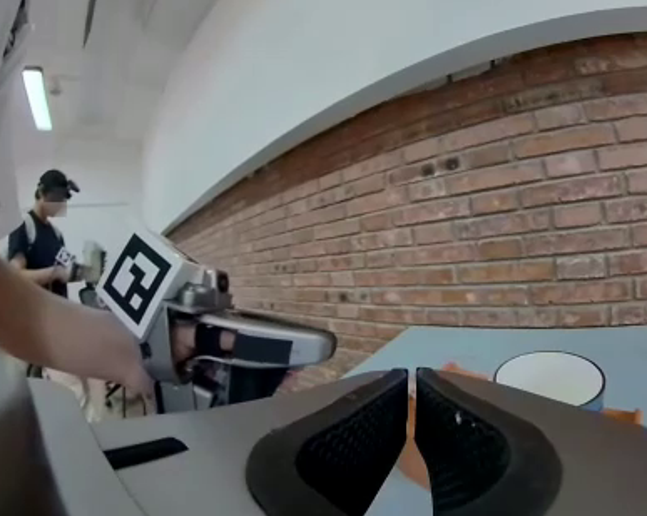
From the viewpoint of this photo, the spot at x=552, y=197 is 38.7 cm away.
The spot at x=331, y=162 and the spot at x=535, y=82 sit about 66.9 cm from each other.
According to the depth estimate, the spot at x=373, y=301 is 80.9 cm from the camera.
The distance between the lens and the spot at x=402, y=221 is 69.0 cm.
